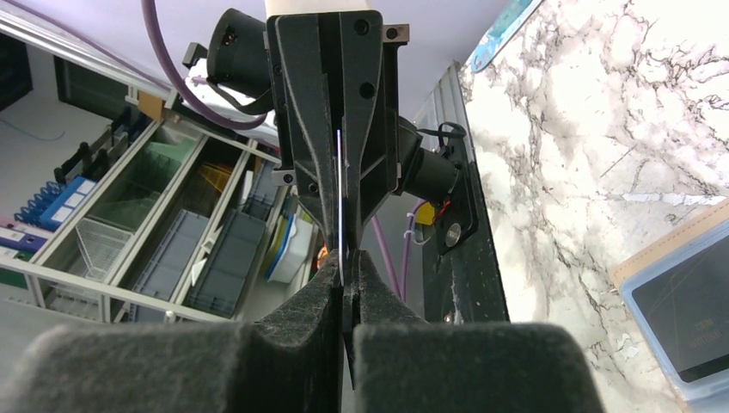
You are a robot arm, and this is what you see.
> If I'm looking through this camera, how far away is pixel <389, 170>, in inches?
8.7 in
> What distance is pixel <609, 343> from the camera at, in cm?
23.6 cm
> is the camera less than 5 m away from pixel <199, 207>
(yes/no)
Yes
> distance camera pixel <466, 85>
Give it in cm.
59.5 cm
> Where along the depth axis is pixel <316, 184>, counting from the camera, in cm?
21.4 cm
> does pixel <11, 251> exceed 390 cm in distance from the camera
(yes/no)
No
